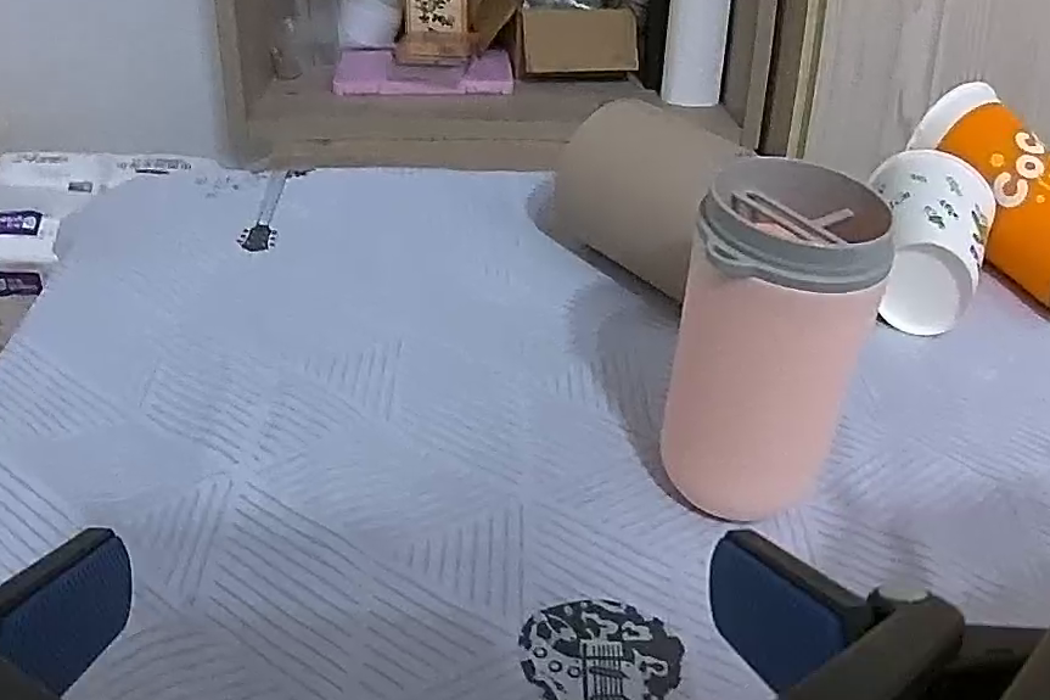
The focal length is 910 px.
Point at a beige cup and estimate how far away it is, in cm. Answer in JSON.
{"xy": [640, 199], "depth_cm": 39.0}
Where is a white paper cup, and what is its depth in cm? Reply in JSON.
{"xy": [930, 255], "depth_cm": 36.8}
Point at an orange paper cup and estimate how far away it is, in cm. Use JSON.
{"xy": [1032, 220], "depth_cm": 39.4}
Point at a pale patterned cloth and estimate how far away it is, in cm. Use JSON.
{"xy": [351, 426], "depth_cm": 34.6}
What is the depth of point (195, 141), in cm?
121.0
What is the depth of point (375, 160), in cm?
80.5
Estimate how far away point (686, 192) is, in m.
0.37
